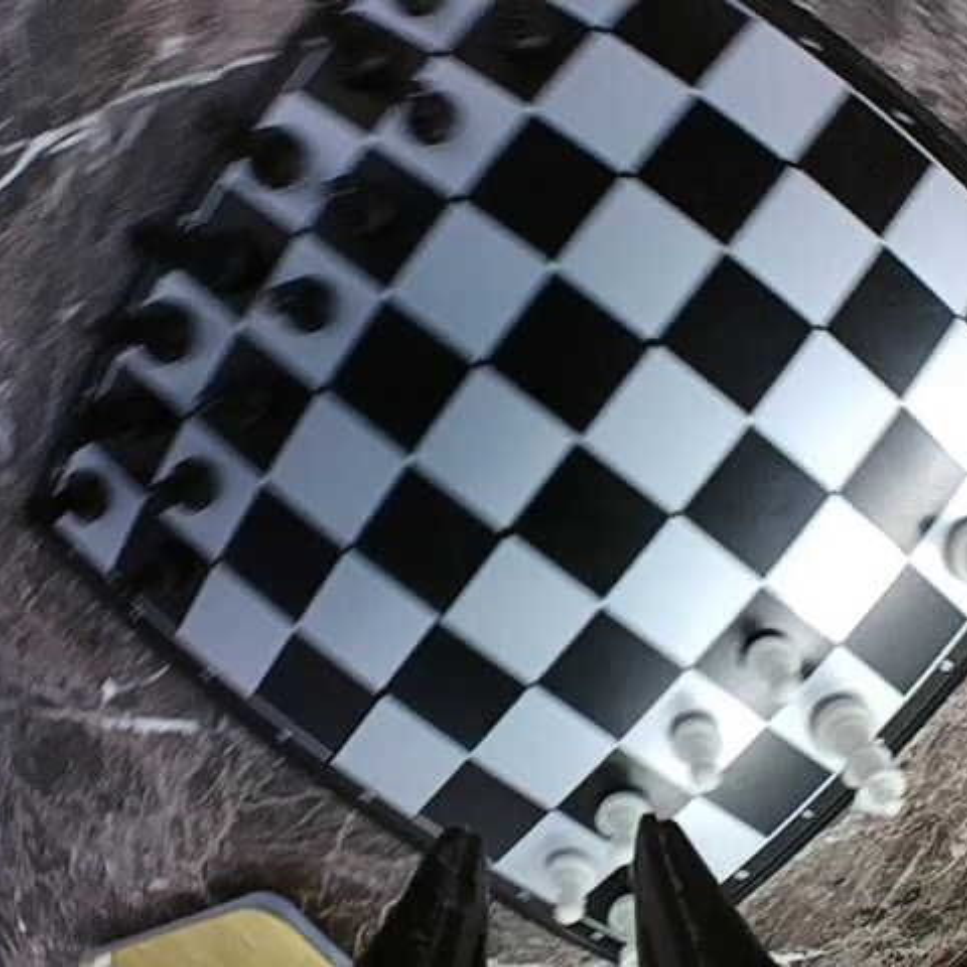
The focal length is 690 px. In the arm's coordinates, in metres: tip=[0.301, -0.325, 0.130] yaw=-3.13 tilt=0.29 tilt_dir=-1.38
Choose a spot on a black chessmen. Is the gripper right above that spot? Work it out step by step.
Black chessmen: at (305, 301)
Going straight down, the gripper lands at: (576, 635)
Error right in the picture: about -0.071 m
Error up in the picture: about 0.093 m
Picture right, in the arm's axes = (cos(yaw), sin(yaw)) = (cos(-3.13), sin(-3.13)) = (-1.000, -0.012)
Picture up, in the arm's axes = (-sin(yaw), cos(yaw)) = (0.012, -1.000)
Move = error right * picture right + error up * picture up = -0.071 * (-1.000, -0.012) + 0.093 * (0.012, -1.000) = (0.072, -0.092) m
Target = tip + move = (0.301, -0.325) + (0.072, -0.092) = (0.373, -0.417) m
Length of the move = sqrt(0.072^2 + (-0.092)^2) = 0.117 m
Lined up (within 0.02 m)? 0.117 >= 0.02, so no
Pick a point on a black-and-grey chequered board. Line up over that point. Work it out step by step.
Black-and-grey chequered board: at (671, 373)
Going straight down, the gripper lands at: (576, 635)
Error right in the picture: about 0.026 m
Error up in the picture: about 0.071 m
Picture right, in the arm's axes = (cos(yaw), sin(yaw)) = (cos(-3.13), sin(-3.13)) = (-1.000, -0.012)
Picture up, in the arm's axes = (-sin(yaw), cos(yaw)) = (0.012, -1.000)
Move = error right * picture right + error up * picture up = 0.026 * (-1.000, -0.012) + 0.071 * (0.012, -1.000) = (-0.025, -0.071) m
Target = tip + move = (0.301, -0.325) + (-0.025, -0.071) = (0.276, -0.396) m
Length of the move = sqrt((-0.025)^2 + (-0.071)^2) = 0.075 m
Already lined up (within 0.02 m)? 0.075 >= 0.02, so no
